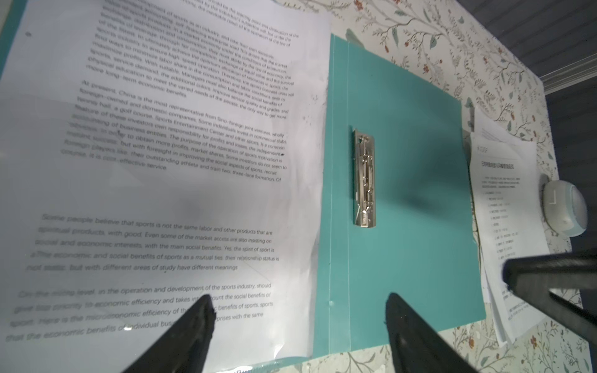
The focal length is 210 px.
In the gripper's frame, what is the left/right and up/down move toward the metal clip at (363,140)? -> Right 8 cm, then up 3 cm
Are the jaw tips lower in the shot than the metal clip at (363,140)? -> Yes
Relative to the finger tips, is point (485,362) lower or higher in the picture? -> Lower
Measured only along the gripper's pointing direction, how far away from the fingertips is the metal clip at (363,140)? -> 17 cm
